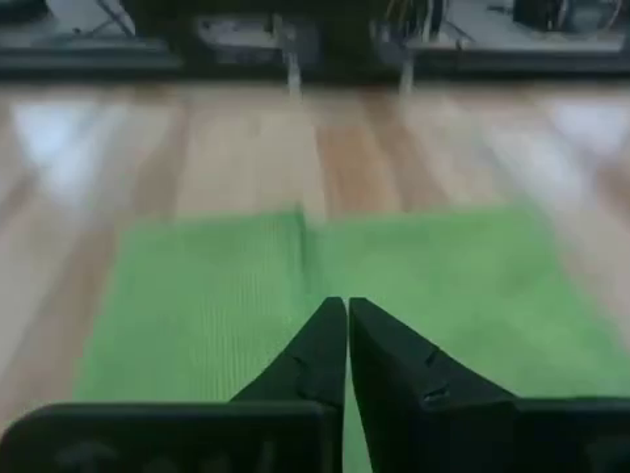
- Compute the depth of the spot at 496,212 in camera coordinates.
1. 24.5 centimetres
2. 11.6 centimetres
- 1. 24.5 centimetres
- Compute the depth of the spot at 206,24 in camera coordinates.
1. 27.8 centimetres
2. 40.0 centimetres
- 2. 40.0 centimetres
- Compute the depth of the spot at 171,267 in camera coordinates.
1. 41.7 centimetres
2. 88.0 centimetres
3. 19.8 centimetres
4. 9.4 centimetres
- 3. 19.8 centimetres
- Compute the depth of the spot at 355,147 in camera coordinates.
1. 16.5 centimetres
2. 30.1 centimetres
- 2. 30.1 centimetres
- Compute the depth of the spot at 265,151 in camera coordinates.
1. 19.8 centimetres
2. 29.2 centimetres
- 2. 29.2 centimetres
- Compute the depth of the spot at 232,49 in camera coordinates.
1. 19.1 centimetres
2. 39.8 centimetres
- 2. 39.8 centimetres
